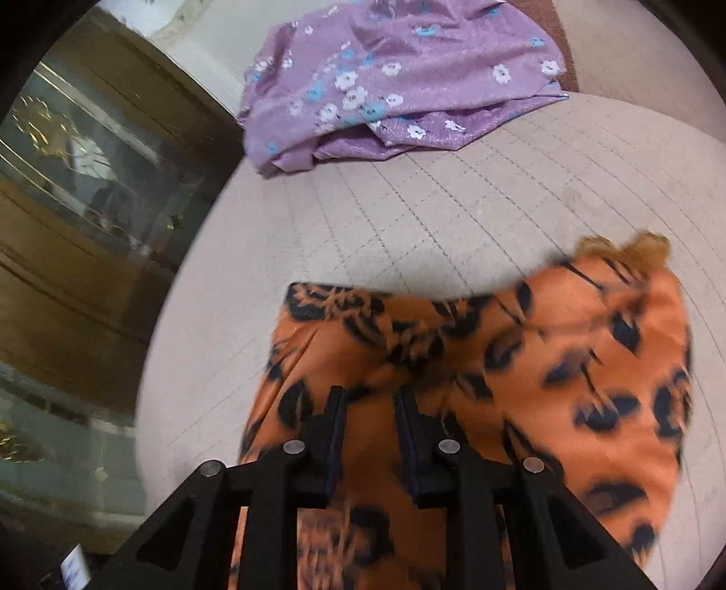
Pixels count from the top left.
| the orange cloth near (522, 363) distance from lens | 10.4 cm. |
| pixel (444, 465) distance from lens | 7.1 cm. |
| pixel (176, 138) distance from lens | 58.4 cm. |
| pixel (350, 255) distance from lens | 22.5 cm. |
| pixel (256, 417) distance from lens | 12.9 cm. |
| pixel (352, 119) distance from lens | 22.5 cm. |
